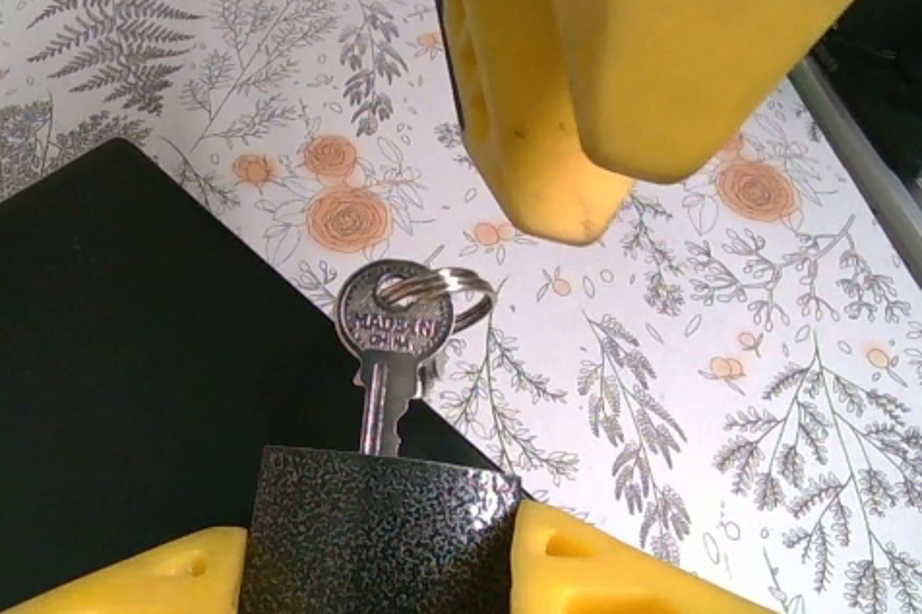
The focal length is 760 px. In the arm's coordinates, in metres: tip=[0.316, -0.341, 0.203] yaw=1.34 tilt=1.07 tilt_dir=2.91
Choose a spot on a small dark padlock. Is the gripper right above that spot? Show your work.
Small dark padlock: pixel (374, 502)
Going straight down, the gripper lands at: (365, 558)
Offset right in the image ≈ 0.001 m
Offset up in the image ≈ 0.003 m
Image right, in the arm's axes = (cos(yaw), sin(yaw)) = (cos(1.34), sin(1.34)) = (0.229, 0.973)
Image up, in the arm's axes = (-sin(yaw), cos(yaw)) = (-0.973, 0.229)
Move = offset right * image right + offset up * image up = 0.001 * (0.229, 0.973) + 0.003 * (-0.973, 0.229) = (-0.003, 0.002) m
Goal = tip + move = (0.316, -0.341) + (-0.003, 0.002) = (0.313, -0.339) m
Length of the move = sqrt((-0.003)^2 + 0.002^2) = 0.004 m
Lined up (within 0.02 m)? 0.004 < 0.02, so yes
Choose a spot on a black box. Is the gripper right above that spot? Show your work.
Black box: pixel (18, 378)
Going straight down, the gripper lands at: (365, 558)
Offset right in the image ≈ -0.055 m
Offset up in the image ≈ 0.031 m
Image right, in the arm's axes = (cos(yaw), sin(yaw)) = (cos(1.34), sin(1.34)) = (0.229, 0.973)
Image up, in the arm's axes = (-sin(yaw), cos(yaw)) = (-0.973, 0.229)
Move = offset right * image right + offset up * image up = -0.055 * (0.229, 0.973) + 0.031 * (-0.973, 0.229) = (-0.043, -0.046) m
Goal = tip + move = (0.316, -0.341) + (-0.043, -0.046) = (0.273, -0.387) m
Length of the move = sqrt((-0.043)^2 + (-0.046)^2) = 0.063 m
Lined up (within 0.02 m)? 0.063 >= 0.02, so no
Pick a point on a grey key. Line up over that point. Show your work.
Grey key: pixel (394, 322)
Going straight down, the gripper lands at: (365, 558)
Offset right in the image ≈ 0.005 m
Offset up in the image ≈ 0.028 m
Image right, in the arm's axes = (cos(yaw), sin(yaw)) = (cos(1.34), sin(1.34)) = (0.229, 0.973)
Image up, in the arm's axes = (-sin(yaw), cos(yaw)) = (-0.973, 0.229)
Move = offset right * image right + offset up * image up = 0.005 * (0.229, 0.973) + 0.028 * (-0.973, 0.229) = (-0.026, 0.011) m
Goal = tip + move = (0.316, -0.341) + (-0.026, 0.011) = (0.290, -0.330) m
Length of the move = sqrt((-0.026)^2 + 0.011^2) = 0.028 m
Already lined up (within 0.02 m)? 0.028 >= 0.02, so no
